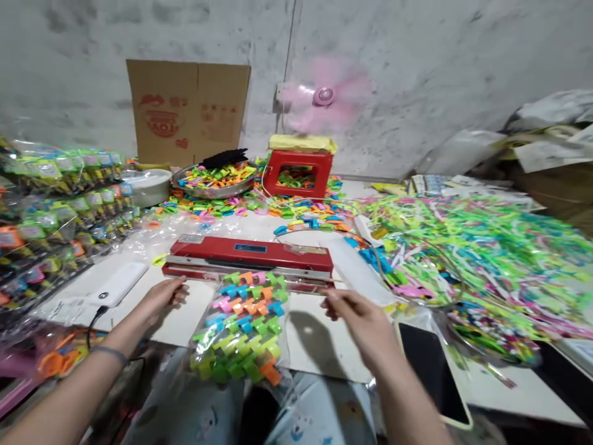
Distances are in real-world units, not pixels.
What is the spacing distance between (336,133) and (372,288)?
39.08 inches

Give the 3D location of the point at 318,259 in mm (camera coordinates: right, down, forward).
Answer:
(51, 131, 545)

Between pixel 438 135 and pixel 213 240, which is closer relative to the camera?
pixel 213 240

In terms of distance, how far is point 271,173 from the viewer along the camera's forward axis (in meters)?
0.844

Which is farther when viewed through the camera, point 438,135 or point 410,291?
point 438,135

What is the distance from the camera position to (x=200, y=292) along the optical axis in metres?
0.455

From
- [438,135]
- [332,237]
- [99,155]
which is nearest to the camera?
[99,155]

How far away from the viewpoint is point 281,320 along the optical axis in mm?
348

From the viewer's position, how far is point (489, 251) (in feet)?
2.484

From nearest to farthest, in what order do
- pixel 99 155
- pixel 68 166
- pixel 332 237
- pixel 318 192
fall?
pixel 68 166 → pixel 99 155 → pixel 332 237 → pixel 318 192

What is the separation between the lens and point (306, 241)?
725 mm

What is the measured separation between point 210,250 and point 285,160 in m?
0.578

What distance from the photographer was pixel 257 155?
1.189 meters

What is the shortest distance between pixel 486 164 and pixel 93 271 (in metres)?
1.673

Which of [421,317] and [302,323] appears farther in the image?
[421,317]

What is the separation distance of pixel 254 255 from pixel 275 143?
621mm

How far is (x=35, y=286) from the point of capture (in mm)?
308

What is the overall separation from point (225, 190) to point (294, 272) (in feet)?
1.665

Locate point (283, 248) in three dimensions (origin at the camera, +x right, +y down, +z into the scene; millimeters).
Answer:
(-38, 96, 545)

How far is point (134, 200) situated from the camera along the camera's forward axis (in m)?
0.529

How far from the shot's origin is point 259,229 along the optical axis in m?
0.727

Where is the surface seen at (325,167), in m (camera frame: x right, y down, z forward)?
(0.112, -0.302, 0.848)

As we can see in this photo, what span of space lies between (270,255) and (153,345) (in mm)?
753
